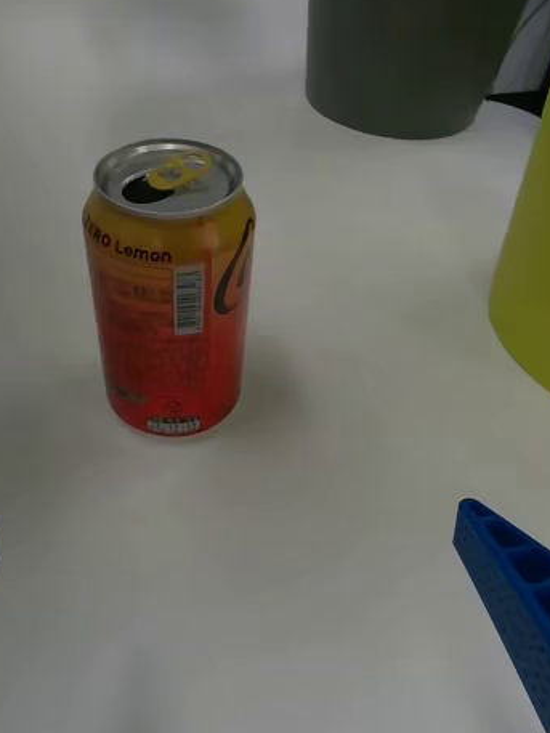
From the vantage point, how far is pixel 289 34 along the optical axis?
0.687 meters

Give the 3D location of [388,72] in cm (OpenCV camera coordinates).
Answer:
(8.9, -23.1, 49.2)

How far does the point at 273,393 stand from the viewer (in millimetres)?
320

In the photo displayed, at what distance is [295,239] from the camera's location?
0.416 m

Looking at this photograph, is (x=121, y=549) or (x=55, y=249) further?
(x=55, y=249)

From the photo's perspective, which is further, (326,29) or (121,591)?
(326,29)

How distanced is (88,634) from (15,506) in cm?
6.4

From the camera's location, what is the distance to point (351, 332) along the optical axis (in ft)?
1.174

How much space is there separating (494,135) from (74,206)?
36.5cm

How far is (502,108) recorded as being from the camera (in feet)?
1.940

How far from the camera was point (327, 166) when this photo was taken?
490 millimetres

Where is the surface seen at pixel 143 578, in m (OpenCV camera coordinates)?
(-0.051, 0.082, 0.245)

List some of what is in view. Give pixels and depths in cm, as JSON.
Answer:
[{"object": "can", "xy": [170, 289], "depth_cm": 22.3}]

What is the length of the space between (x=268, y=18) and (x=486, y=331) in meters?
0.533

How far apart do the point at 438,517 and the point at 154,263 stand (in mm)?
164

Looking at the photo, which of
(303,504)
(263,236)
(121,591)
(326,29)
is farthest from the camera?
(326,29)

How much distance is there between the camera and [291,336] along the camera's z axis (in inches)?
13.84

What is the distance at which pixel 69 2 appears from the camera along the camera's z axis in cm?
70.2
